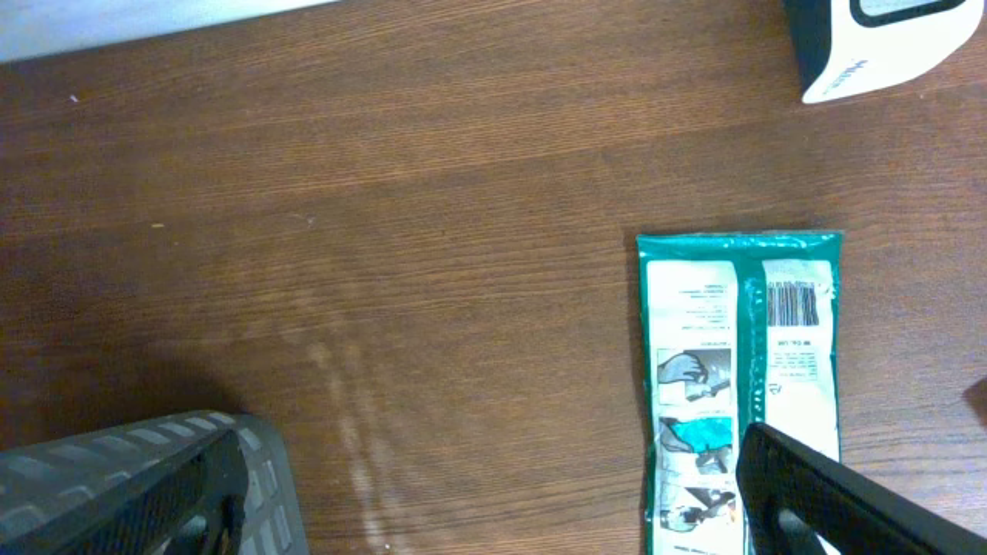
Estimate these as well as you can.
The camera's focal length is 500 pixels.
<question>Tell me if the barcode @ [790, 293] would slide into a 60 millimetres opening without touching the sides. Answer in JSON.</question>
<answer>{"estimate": true}</answer>
